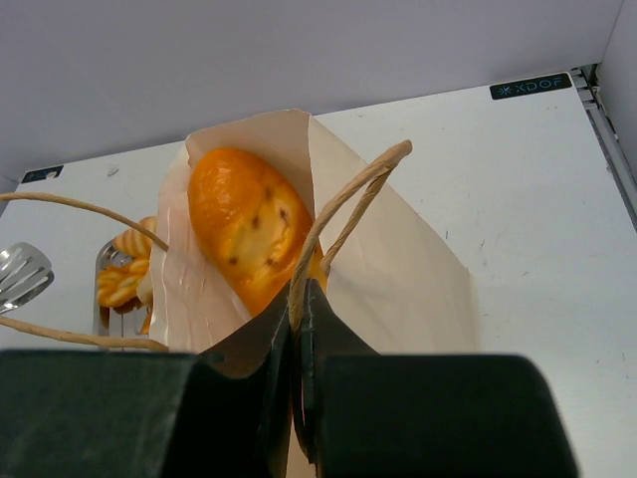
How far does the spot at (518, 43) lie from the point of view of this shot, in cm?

About 56.0 cm.

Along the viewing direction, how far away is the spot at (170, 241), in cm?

26.2 cm, roughly.

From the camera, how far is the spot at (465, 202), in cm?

Maybe 52.4 cm.

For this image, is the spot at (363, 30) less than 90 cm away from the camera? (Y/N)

Y

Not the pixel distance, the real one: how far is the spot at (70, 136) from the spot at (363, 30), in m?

About 0.621 m, straight-line.

